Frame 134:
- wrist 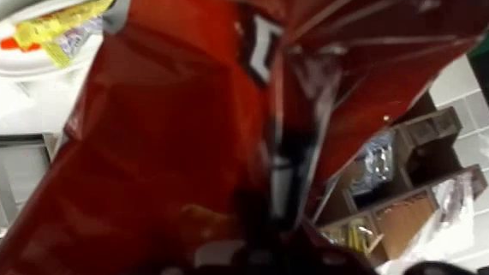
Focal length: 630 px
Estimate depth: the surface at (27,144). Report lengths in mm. 780 millimetres
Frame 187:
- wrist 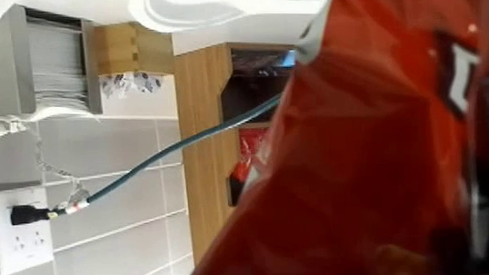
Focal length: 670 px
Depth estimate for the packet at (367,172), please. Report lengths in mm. 147 millimetres
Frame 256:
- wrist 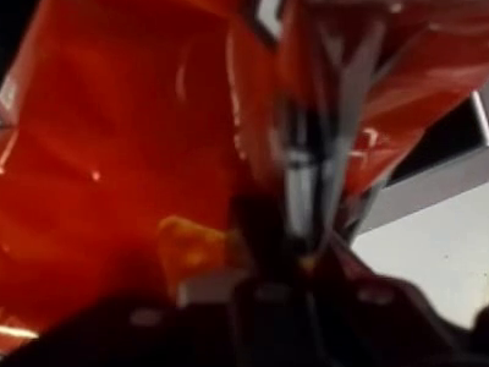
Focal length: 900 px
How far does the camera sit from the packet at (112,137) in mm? 151 millimetres
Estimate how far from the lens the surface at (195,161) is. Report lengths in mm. 153 millimetres
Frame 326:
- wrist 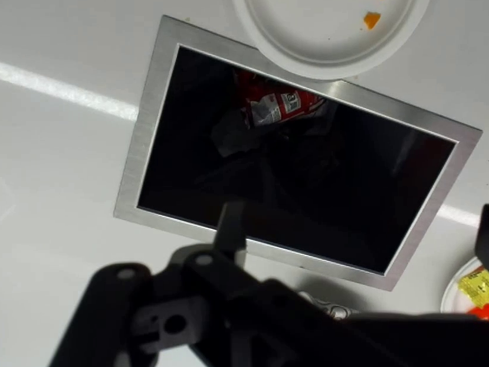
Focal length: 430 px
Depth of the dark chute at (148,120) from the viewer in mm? 373 millimetres
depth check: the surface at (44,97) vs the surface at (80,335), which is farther the surface at (44,97)
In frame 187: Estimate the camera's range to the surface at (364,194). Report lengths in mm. 147 millimetres
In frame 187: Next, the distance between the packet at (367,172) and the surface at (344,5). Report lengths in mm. 37 millimetres
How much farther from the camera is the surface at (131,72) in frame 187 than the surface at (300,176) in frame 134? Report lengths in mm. 737 millimetres
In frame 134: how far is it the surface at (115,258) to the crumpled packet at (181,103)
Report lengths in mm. 40 millimetres
